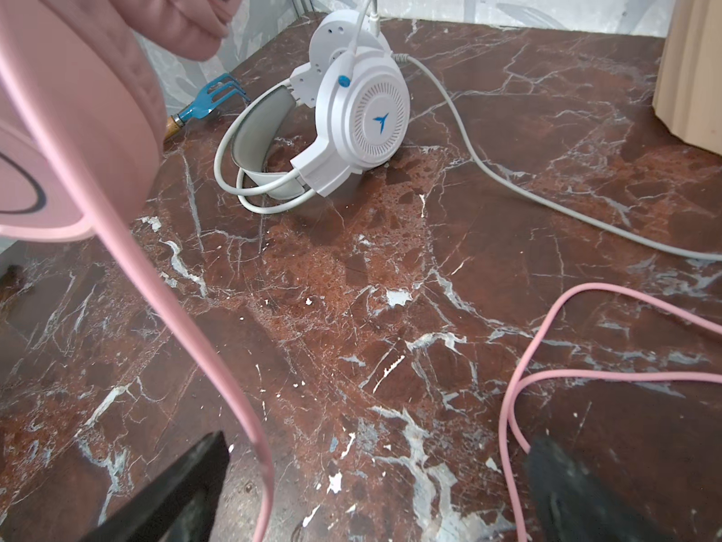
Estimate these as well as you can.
What's the left-right and up-down distance between where the gripper is pointing and the white headphones? (Unit: m) Answer: Left: 0.009 m / up: 0.092 m
if the hand moves 0.38 m straight ahead, does it still fall short of the white headphones Answer: No
